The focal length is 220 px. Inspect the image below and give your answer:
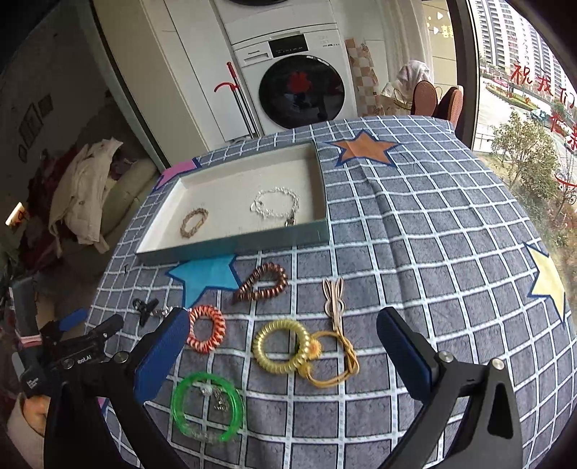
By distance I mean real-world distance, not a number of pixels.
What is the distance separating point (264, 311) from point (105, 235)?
47.81 inches

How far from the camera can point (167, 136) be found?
0.965m

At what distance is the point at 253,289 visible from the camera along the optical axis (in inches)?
9.41

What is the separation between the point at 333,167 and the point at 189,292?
11.42 inches

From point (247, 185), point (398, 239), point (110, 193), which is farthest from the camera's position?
point (110, 193)

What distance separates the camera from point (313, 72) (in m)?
0.943

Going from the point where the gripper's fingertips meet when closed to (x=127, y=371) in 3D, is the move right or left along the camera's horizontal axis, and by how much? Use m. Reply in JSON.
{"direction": "left", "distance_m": 0.056}

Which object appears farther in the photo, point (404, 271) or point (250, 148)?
point (250, 148)

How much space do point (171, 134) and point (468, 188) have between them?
48.61 inches

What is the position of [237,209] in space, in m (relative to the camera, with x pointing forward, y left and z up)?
(0.335, 0.069, 0.058)

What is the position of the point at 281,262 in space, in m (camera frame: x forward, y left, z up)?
(0.250, 0.001, -0.019)

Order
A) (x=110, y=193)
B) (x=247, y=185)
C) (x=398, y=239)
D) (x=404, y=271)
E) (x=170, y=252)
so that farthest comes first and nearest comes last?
(x=110, y=193), (x=247, y=185), (x=170, y=252), (x=398, y=239), (x=404, y=271)

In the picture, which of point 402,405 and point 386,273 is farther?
point 386,273

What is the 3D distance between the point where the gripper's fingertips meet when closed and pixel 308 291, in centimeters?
9.5

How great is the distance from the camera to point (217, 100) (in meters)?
1.099

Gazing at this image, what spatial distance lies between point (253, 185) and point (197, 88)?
3.673 feet

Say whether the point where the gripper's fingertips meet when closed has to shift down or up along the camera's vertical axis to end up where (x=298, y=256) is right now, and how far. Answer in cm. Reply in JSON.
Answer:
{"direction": "up", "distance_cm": 2.5}

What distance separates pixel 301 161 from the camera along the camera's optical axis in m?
0.380

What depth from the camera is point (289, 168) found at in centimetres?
37.2

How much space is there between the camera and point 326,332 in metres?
0.185

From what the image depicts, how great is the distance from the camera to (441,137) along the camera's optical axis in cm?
34.0

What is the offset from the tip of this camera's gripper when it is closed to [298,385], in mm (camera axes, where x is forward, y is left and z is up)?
(33, -13, -82)

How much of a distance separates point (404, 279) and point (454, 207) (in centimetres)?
14.1

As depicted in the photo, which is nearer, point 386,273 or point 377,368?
point 377,368

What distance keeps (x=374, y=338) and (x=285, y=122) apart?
1.325m

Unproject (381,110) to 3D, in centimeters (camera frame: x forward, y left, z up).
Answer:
(112.7, -63.5, 86.8)

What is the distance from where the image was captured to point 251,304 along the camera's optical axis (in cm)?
22.8
